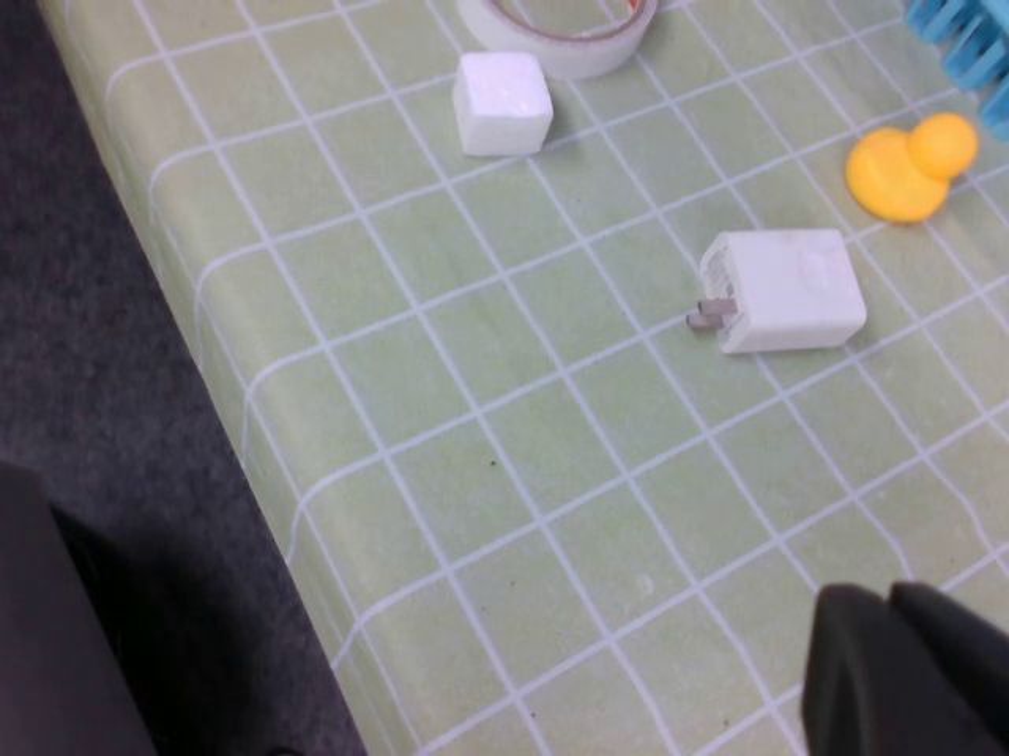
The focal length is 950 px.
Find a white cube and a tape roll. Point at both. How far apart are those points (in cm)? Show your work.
White cube: pixel (502, 103), depth: about 37.9 cm
Tape roll: pixel (587, 55), depth: about 41.7 cm
Gap in the image plane: about 4.9 cm
Depth gap = 41.7 - 37.9 = 3.8 cm
Distance = sqrt(gap in the image plane^2 + depth gap^2) = sqrt(4.9^2 + 3.8^2) = 6.2 cm
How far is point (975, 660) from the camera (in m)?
0.09
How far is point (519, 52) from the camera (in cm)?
39.5
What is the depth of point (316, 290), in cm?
35.9
